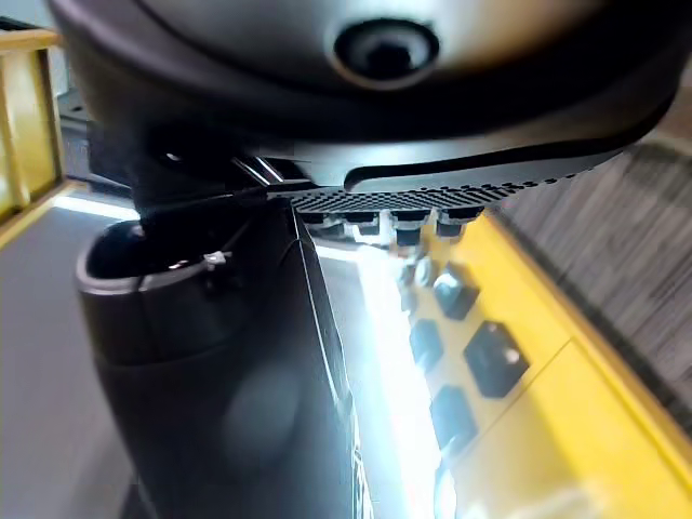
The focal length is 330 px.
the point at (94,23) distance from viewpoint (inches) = 2
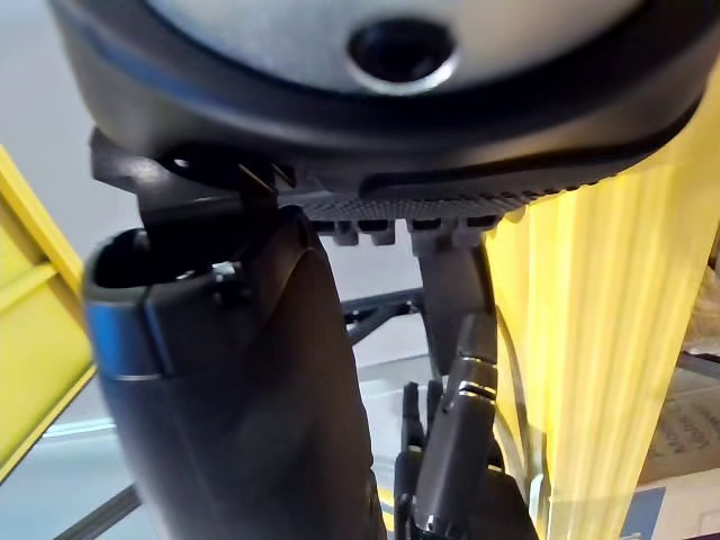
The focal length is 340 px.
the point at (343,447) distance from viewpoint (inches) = 3
